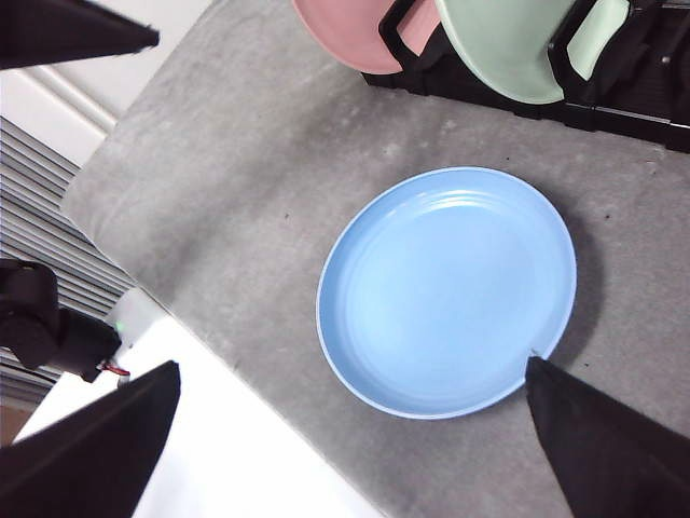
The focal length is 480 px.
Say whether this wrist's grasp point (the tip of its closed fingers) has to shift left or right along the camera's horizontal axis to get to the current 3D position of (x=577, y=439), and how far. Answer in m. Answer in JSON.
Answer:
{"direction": "right", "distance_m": 0.044}

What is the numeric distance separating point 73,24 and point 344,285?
10.41 inches

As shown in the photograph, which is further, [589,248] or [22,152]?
[22,152]

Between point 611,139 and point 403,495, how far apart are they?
0.979ft

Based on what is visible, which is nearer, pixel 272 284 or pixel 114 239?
pixel 272 284

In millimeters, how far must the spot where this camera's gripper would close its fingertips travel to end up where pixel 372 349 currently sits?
256

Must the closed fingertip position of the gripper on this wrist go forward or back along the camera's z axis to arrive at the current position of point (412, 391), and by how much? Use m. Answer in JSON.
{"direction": "forward", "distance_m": 0.219}

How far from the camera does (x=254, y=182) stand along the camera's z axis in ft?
1.854

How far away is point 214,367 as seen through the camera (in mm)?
467

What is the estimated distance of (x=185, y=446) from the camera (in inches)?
17.41

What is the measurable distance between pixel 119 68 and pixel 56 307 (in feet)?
3.918

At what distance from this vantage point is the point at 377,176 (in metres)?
0.472

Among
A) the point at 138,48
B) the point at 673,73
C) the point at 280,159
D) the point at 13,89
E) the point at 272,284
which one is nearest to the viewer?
the point at 138,48

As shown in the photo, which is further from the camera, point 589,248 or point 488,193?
point 488,193

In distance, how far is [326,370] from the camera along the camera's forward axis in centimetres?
40.0

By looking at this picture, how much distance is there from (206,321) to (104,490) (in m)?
0.419

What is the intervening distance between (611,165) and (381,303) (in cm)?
20.0

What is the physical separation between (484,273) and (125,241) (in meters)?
0.490

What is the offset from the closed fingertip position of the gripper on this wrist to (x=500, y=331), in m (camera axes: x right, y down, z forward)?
(0.100, 0.022, 0.212)

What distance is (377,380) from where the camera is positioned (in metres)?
0.357

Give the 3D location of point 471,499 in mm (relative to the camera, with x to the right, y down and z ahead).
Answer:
(74, 151, 305)

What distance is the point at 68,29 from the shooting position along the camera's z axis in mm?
202

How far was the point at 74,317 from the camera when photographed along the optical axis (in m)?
0.511

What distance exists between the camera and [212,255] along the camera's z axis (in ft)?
1.777

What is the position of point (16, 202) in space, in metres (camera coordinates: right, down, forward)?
(-0.948, -0.155, 1.372)

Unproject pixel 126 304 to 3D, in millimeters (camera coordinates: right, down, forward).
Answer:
(-271, 57, 582)

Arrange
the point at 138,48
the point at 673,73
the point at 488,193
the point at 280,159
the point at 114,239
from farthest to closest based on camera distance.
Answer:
1. the point at 114,239
2. the point at 280,159
3. the point at 488,193
4. the point at 673,73
5. the point at 138,48
